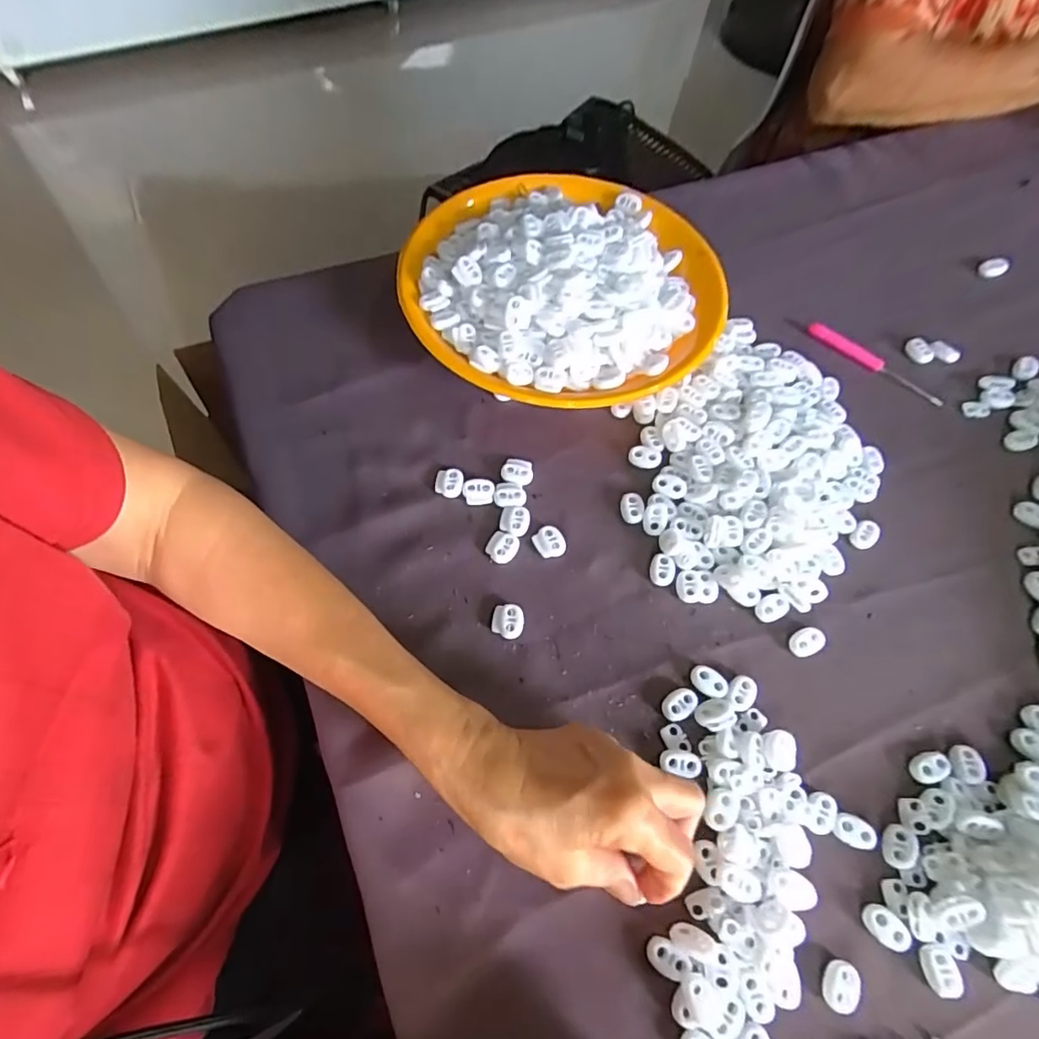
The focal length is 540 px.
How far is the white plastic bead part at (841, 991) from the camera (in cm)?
26.6
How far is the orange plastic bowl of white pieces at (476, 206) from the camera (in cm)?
41.1
